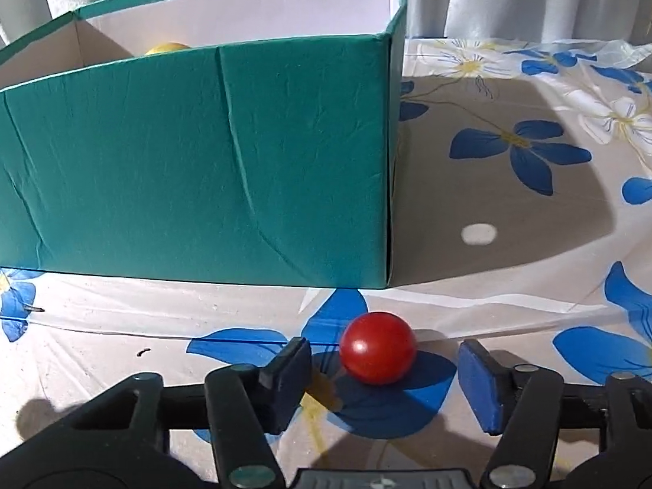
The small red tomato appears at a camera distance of 15.1 cm.
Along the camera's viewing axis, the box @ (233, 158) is 14.8 cm out.
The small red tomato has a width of 2.8 cm.
